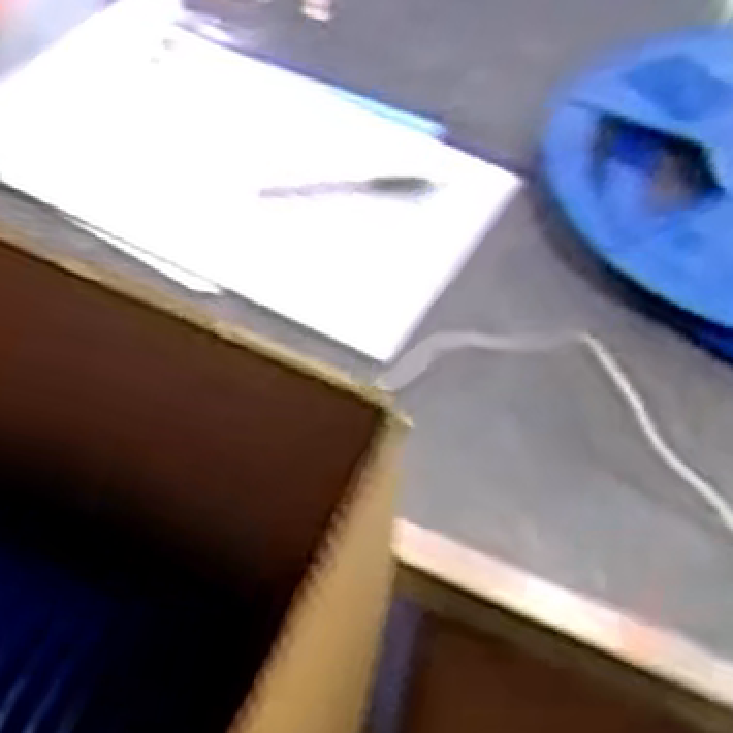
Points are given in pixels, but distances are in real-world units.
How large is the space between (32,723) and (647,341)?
425 mm

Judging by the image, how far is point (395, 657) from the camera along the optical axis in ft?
3.391

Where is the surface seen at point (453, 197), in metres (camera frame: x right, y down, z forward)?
(0.058, -0.114, 1.051)

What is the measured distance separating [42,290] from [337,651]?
0.231 meters

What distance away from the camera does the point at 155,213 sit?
1012 millimetres

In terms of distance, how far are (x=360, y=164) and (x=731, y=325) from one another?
0.269 meters

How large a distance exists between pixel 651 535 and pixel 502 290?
0.634 ft

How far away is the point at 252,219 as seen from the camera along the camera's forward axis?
3.323ft

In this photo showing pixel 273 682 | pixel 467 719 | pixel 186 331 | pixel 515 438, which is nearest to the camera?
pixel 273 682

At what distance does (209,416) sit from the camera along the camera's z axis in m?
0.742

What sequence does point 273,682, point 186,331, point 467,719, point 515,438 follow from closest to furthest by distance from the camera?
point 273,682, point 186,331, point 515,438, point 467,719

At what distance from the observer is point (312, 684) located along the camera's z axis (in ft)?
2.145

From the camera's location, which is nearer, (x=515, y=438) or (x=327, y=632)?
(x=327, y=632)

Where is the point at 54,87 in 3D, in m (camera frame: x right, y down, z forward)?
(-0.199, -0.178, 0.990)

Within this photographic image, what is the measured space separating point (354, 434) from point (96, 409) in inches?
8.30

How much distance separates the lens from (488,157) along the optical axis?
42.26 inches

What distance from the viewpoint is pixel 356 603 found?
26.65 inches

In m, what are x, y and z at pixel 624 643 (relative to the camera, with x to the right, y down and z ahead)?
(0.139, 0.149, 0.833)

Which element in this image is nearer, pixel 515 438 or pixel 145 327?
pixel 145 327

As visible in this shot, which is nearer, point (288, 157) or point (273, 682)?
point (273, 682)

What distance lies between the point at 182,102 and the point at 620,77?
0.305 meters

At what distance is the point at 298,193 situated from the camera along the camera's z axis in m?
1.030

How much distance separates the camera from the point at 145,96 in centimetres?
106.8
